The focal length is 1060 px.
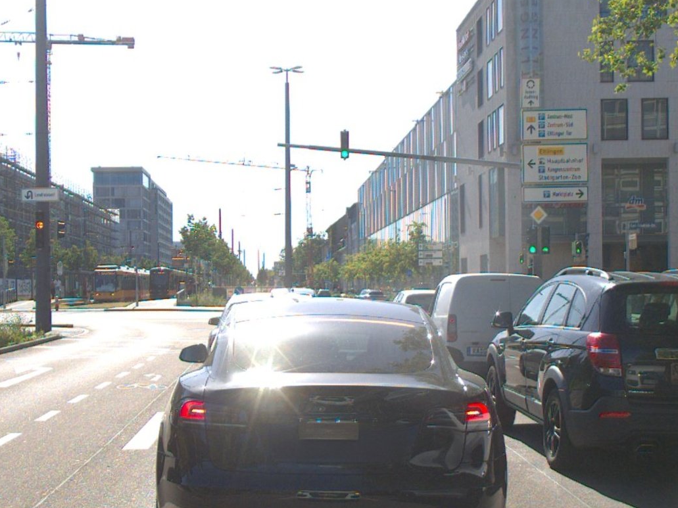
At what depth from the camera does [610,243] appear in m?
76.9

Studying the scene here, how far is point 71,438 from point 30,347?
1493cm

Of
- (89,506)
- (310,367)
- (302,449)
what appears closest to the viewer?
(302,449)

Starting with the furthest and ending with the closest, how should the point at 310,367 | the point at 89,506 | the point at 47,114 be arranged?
the point at 47,114
the point at 310,367
the point at 89,506

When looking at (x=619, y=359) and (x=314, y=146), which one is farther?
(x=314, y=146)

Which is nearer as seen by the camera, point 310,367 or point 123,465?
point 310,367

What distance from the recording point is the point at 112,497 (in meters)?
7.69

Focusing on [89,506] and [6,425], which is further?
[6,425]

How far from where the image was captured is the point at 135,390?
613 inches

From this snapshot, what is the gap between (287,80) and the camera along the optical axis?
226 ft

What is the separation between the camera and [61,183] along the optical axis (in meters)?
32.5

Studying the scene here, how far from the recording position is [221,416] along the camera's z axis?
5.36m

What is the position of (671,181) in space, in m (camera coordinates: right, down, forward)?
(21.11, -4.37, 68.09)

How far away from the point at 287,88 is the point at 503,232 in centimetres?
1702

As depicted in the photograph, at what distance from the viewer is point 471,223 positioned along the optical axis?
8021 centimetres

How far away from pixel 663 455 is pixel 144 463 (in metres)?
4.37

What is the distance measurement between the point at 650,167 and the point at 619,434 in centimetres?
6593

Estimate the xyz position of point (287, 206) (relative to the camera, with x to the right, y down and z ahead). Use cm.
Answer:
(-335, -296, 6851)

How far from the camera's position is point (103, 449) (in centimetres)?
1007

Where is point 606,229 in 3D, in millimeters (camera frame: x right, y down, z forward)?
(17872, -1558, 71407)

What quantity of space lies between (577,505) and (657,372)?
4.60ft

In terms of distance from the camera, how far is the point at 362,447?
5.38 meters

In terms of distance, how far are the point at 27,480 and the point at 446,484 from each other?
4371mm
